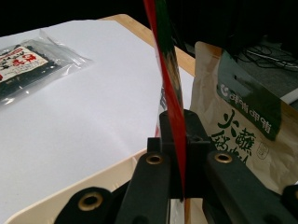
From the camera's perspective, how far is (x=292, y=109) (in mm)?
124

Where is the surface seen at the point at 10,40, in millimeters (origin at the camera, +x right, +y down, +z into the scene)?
(-357, -184, 539)

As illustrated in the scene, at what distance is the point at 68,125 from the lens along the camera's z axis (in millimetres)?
340

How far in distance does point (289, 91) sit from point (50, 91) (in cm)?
160.4

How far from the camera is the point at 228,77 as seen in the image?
0.566 ft

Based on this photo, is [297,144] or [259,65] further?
[259,65]

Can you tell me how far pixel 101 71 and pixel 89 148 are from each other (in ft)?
0.654

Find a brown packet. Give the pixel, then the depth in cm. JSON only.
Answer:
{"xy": [250, 135], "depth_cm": 17.1}

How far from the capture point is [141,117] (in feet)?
1.150

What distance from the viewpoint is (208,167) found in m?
0.069

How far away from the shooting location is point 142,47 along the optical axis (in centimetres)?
51.9

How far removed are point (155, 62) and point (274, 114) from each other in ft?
1.180

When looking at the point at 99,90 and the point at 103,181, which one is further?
the point at 99,90

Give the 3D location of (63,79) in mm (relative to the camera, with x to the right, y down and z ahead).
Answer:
(-174, -66, 424)

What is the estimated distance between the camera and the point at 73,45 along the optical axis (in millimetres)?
525

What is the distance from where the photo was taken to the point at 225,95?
0.611 ft

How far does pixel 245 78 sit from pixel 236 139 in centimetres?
6.2

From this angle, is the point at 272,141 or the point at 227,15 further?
the point at 227,15
